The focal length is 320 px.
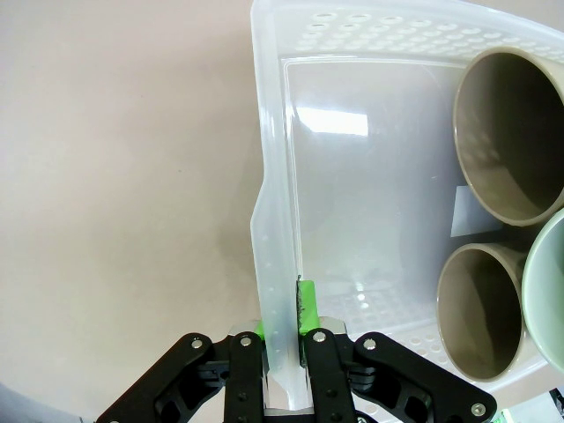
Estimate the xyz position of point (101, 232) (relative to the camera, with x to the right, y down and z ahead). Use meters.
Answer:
(-0.127, 0.011, 0.202)

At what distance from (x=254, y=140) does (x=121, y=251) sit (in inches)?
4.81

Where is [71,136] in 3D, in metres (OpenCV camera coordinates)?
(-0.141, -0.054, 0.178)

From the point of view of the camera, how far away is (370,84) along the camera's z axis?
17.0 centimetres

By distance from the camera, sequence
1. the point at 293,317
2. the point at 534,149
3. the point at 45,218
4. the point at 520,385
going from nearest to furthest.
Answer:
the point at 293,317
the point at 534,149
the point at 45,218
the point at 520,385

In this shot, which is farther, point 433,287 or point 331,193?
point 433,287

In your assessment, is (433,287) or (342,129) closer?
(342,129)

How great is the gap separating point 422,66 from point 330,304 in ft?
0.551

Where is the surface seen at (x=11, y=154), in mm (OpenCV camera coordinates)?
(-208, -47, 179)

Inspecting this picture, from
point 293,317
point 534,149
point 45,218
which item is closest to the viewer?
point 293,317

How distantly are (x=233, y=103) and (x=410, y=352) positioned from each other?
0.505 ft

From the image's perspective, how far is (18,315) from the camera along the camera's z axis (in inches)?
9.20

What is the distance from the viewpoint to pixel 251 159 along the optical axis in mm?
187

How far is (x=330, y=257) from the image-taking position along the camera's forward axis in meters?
0.204

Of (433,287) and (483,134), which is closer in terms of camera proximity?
(483,134)

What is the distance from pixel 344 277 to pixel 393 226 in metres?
0.047

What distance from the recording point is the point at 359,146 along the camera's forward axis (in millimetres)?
182

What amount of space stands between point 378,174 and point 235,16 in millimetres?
127

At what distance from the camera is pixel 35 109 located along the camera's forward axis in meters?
0.169

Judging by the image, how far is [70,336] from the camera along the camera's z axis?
23.9cm

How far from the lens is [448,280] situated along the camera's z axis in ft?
0.635

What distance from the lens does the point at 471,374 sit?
0.505 ft
